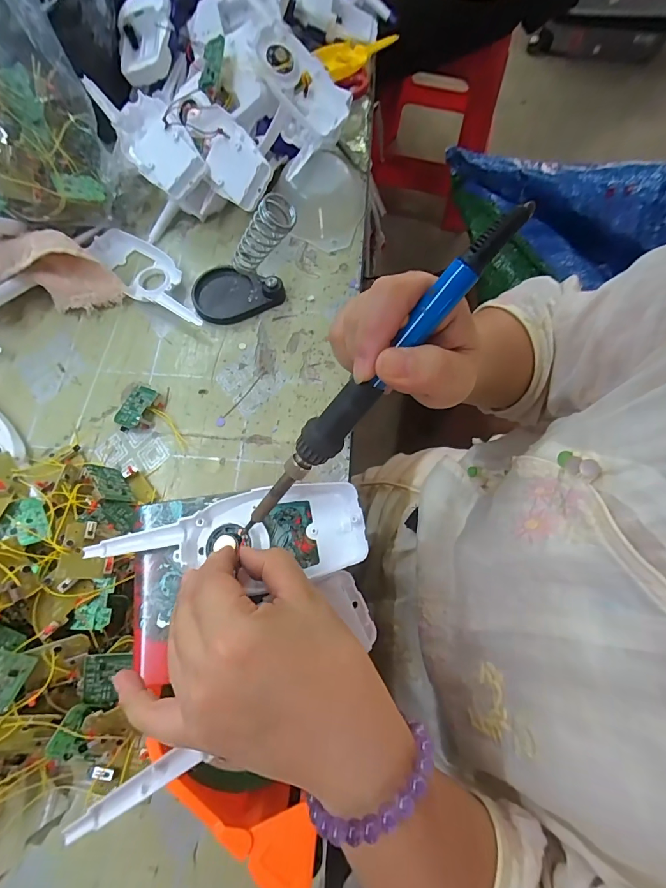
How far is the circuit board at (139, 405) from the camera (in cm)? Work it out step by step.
Edge pixels: (150, 387), (120, 429)
Physical size across the view ≈ 4.9 cm
Size in the image = √((150 − 120)² + (429 − 387)²) = 52 px
Focal length ≈ 400 px
Distance = focal length × physical size ÷ size in the image = 400 × 4.9 ÷ 52 = 37.7 cm
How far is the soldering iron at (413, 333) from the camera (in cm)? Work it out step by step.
Edge pixels: (535, 207), (237, 539)
Physical size across the view ≈ 21.6 cm
Size in the image = √((535 − 237)² + (539 − 207)²) = 446 px
Distance = focal length × physical size ÷ size in the image = 400 × 21.6 ÷ 446 = 19.4 cm
